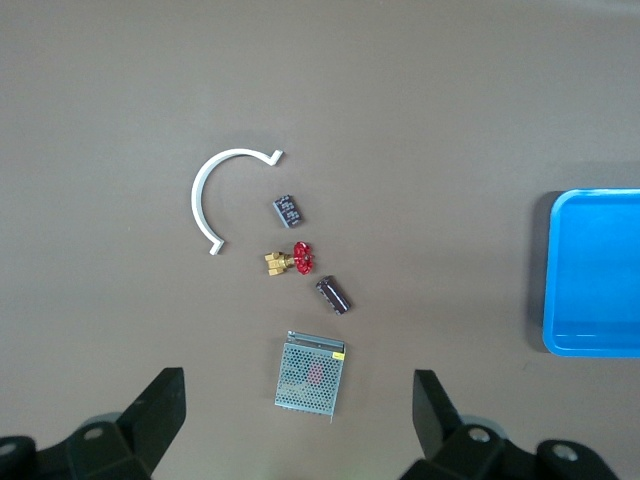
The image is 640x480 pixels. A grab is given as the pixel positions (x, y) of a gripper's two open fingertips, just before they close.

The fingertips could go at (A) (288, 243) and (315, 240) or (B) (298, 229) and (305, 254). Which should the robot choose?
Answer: A

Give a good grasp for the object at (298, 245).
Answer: [[291, 257], [317, 255]]

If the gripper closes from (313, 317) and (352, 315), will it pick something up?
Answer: No

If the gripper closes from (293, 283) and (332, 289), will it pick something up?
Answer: No

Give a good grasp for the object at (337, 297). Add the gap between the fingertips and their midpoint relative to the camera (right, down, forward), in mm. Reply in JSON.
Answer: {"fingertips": [[322, 301], [344, 285]], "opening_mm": 45, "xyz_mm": [18, 81, 640]}

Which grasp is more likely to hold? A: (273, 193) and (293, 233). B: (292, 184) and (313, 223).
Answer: A

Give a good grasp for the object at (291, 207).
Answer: [[276, 218], [301, 203]]

